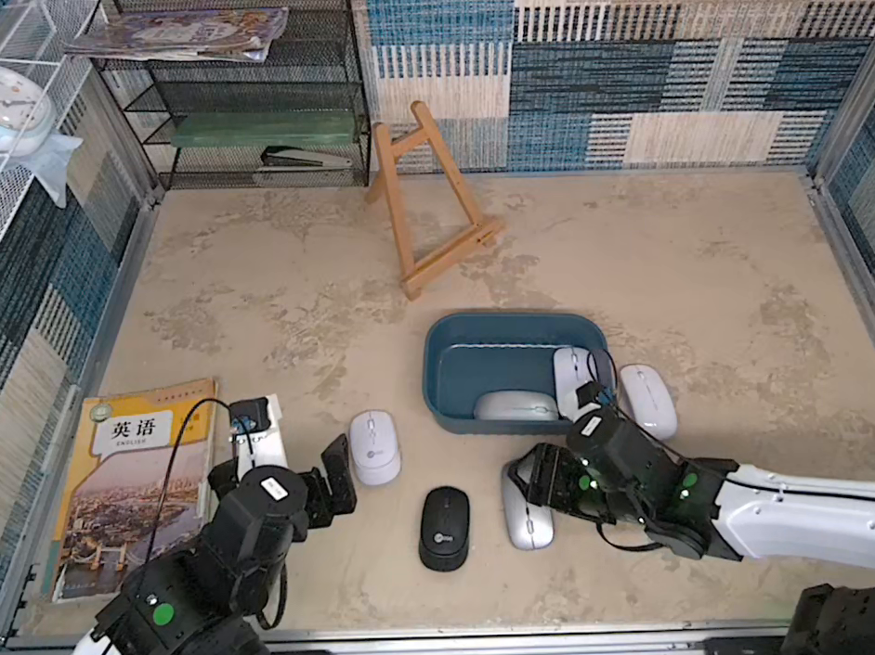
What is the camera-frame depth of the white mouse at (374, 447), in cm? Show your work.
Physical span: about 10.0 cm
Opposite edges: (374, 407), (374, 487)
Span in the image = 487 - 407 = 80 px
Focal length: about 700 px
Depth = focal length * physical span / span in the image = 700 * 10.0 / 80 = 87.5 cm
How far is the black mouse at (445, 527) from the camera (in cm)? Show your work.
Physical span: about 10.1 cm
Opposite edges: (445, 483), (445, 571)
Span in the image = 571 - 483 = 88 px
Depth = focal length * physical span / span in the image = 700 * 10.1 / 88 = 80.3 cm
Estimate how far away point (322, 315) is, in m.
1.052
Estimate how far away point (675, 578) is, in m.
0.820
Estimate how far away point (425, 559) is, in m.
0.820
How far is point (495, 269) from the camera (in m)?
1.106
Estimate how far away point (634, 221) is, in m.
1.173
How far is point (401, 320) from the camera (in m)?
1.048
